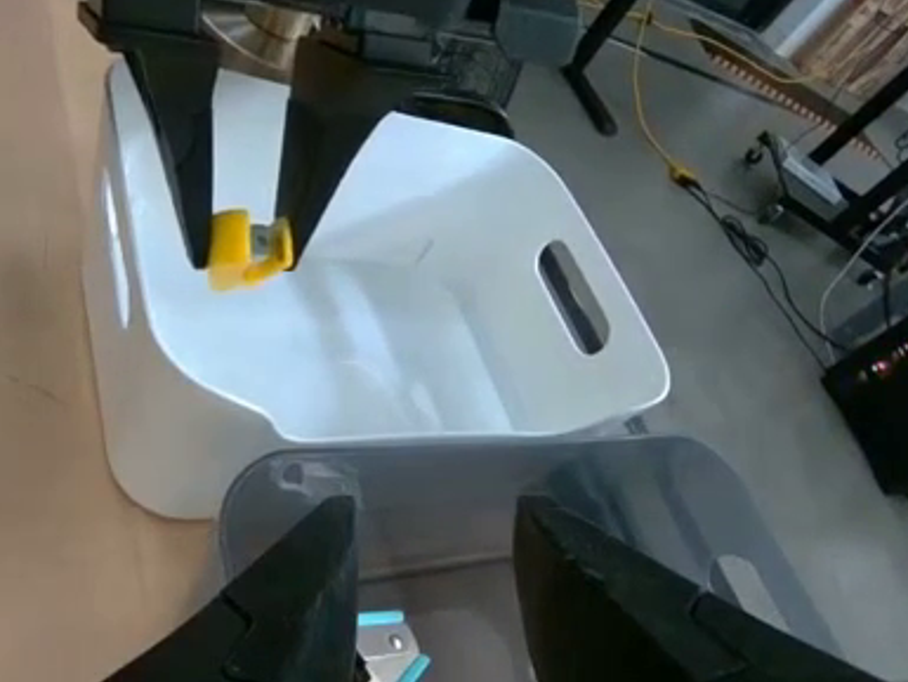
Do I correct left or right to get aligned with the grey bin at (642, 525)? Right
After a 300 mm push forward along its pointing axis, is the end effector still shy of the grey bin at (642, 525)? No
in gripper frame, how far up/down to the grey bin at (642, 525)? 94 mm down
